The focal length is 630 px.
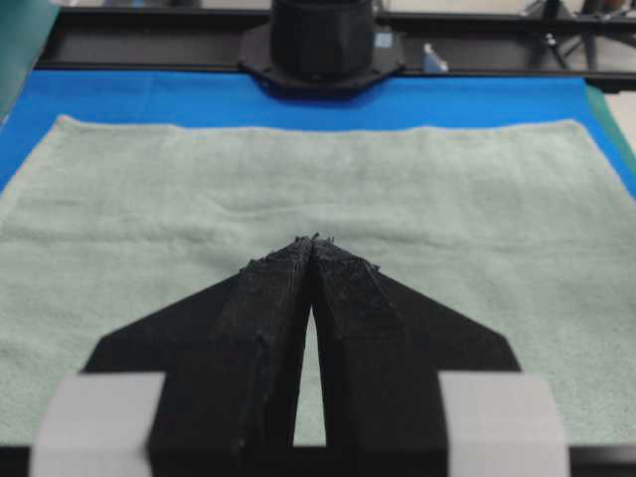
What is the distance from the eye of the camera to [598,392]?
88 millimetres

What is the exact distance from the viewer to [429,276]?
0.49 m

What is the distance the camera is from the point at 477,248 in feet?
1.66

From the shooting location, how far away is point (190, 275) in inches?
18.83
